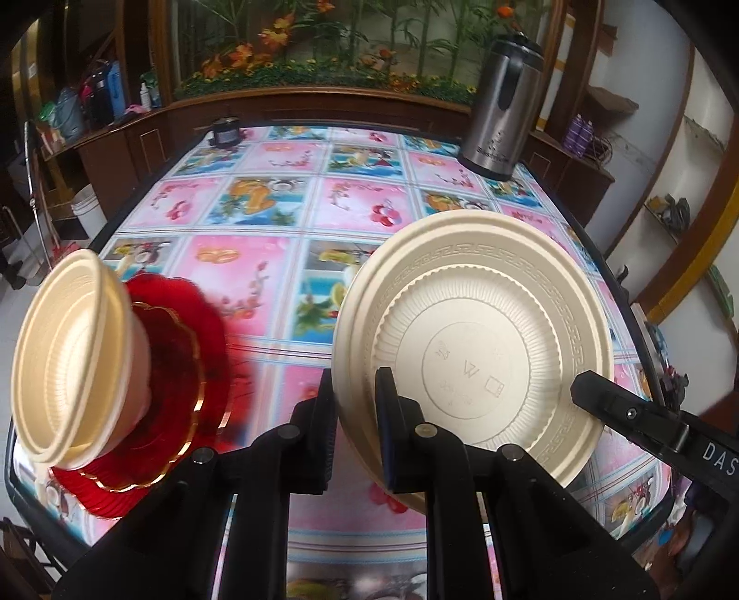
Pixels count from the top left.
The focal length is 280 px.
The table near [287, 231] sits 31.9 centimetres from the camera.
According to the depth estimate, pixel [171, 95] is 89.2 centimetres from the camera.
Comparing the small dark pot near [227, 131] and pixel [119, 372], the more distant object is the small dark pot near [227, 131].
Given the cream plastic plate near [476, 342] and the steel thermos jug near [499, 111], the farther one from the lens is the steel thermos jug.
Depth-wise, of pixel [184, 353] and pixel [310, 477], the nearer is pixel [310, 477].
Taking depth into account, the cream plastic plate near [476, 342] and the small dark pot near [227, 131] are 57.1 centimetres apart.
